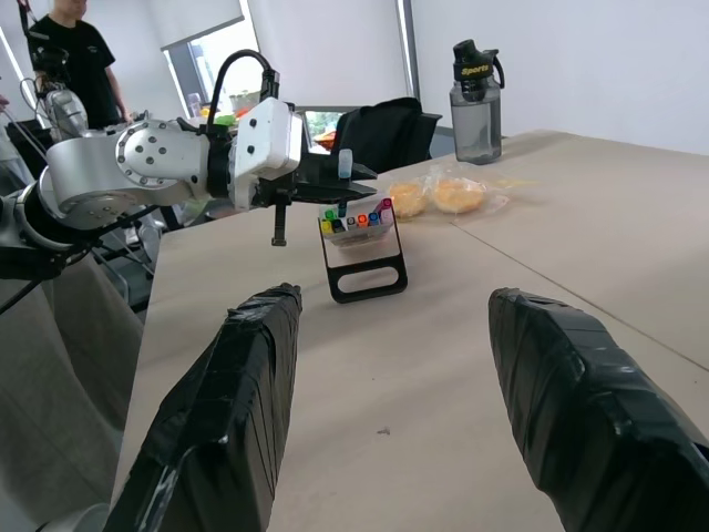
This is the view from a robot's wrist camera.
Question: Compared to the surface at (351, 464), how much farther from the lens is the surface at (41, 186)?
Answer: The depth of the surface at (41, 186) exceeds that of the surface at (351, 464) by 3.2 inches.

Question: Does the surface at (688, 333) appear deeper in the image than the surface at (366, 306)? Yes or no?
Answer: No.

Question: What's the as-the-crow-flies distance from the surface at (41, 186) to the surface at (688, 333)?
Answer: The distance of the surface at (41, 186) from the surface at (688, 333) is about 19.5 inches.

Question: Can you tell if the surface at (523, 145) is more than 68 inches away from the camera? Yes or no?
Answer: No.

Question: camera to the surface at (163, 157) distance pls
Answer: Seen from the camera, the surface at (163, 157) lies at a depth of 12.5 inches.

Question: Is the surface at (610, 305) less than 7.2 inches away from where the picture was taken? Yes or no?
Answer: No.

Question: What's the distance between the surface at (366, 306) and the surface at (610, 305)?
Answer: Between the surface at (366, 306) and the surface at (610, 305), the distance is 8.0 inches.

